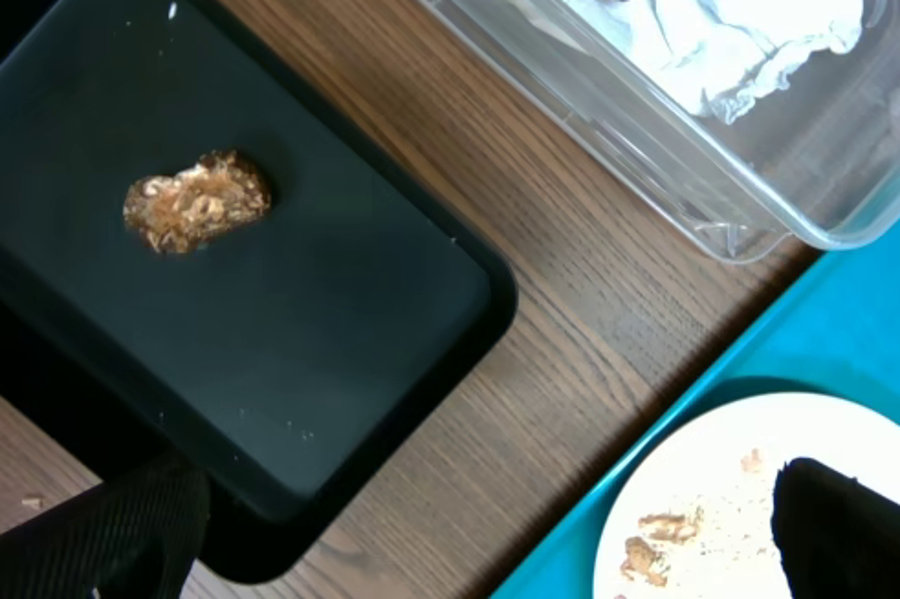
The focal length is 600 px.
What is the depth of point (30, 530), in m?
0.065
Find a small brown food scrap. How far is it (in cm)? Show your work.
Position in the image: (187, 207)
Opposite edges: (134, 229), (259, 172)
Size in pixels = sqrt((259 - 134)^2 + (229 - 172)^2) = 137 px
Actual size ≈ 6.3 cm
Distance from the camera = focal length * actual size / size in pixels = 600 * 6.3 / 137 = 27.6 cm
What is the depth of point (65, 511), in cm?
7.0
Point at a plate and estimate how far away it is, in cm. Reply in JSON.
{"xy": [697, 490], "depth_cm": 29.6}
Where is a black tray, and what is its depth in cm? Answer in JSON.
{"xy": [264, 352], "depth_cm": 29.4}
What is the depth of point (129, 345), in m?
0.290
